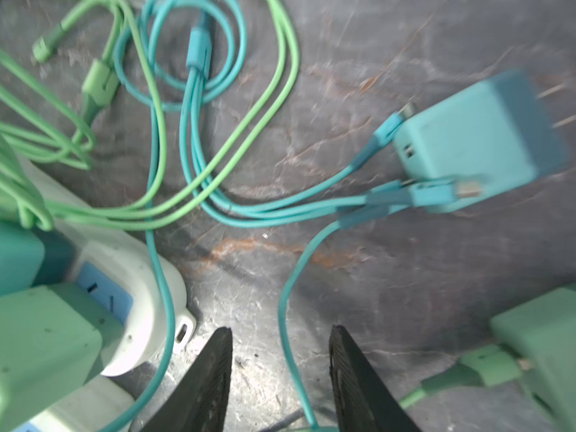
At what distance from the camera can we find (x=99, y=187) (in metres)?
0.15

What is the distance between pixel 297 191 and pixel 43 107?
7.44 inches

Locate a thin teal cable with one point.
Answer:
(283,300)

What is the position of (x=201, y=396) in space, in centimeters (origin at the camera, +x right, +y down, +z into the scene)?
(-2.2, 4.3, 6.2)

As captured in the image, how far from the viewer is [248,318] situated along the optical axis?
0.14 meters

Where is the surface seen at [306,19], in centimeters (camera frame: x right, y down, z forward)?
(1.0, -10.3, 13.4)

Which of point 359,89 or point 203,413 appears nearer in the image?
point 203,413

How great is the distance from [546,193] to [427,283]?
66mm

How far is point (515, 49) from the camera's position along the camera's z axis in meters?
0.12

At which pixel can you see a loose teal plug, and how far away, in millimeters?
[480,142], 99 millimeters

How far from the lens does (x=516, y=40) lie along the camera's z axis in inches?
4.66

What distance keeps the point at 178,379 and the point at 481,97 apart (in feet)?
0.65

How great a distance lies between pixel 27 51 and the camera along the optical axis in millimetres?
167

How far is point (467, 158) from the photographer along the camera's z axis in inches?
3.91

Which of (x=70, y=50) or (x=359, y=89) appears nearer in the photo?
(x=359, y=89)

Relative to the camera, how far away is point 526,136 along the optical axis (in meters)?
0.10

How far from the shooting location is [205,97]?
0.14 meters

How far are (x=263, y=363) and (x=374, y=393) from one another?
0.08 metres

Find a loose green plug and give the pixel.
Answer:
(570, 337)
